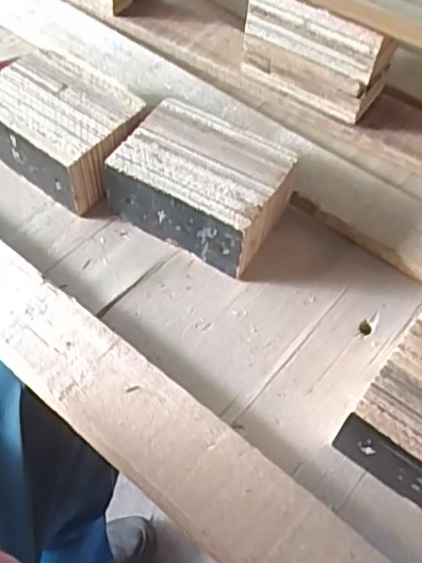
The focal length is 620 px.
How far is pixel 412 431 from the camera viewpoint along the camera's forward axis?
347 mm

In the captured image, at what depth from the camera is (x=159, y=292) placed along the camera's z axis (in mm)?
456

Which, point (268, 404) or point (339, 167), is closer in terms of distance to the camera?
point (268, 404)

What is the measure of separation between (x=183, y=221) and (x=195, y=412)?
138 mm

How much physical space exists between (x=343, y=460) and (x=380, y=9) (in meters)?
0.339

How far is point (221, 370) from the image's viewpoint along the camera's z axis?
425 millimetres

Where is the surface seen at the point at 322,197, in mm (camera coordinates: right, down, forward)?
(90, -68, 501)

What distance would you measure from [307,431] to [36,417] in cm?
23.7

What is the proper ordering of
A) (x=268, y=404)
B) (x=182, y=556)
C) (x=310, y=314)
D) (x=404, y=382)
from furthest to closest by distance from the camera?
(x=182, y=556), (x=310, y=314), (x=268, y=404), (x=404, y=382)

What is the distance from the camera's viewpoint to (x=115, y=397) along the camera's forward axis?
39.3 centimetres

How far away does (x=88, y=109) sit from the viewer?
1.558 feet

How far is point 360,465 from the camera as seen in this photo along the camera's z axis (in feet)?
1.278

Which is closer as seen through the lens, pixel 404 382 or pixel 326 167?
pixel 404 382

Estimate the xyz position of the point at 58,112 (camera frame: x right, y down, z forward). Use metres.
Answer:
(-0.119, -0.131, 0.473)

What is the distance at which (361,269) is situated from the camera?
0.484 m

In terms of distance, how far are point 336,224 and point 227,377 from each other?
161 millimetres

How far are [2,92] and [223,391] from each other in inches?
11.50

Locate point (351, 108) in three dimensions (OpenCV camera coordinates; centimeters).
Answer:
(12.2, -15.1, 53.6)

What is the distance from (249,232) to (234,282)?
0.162ft

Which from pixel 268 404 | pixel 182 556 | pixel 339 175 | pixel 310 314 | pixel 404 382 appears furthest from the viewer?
pixel 182 556

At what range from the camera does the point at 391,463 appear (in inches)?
14.32

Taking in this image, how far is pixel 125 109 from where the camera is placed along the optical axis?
0.482 metres
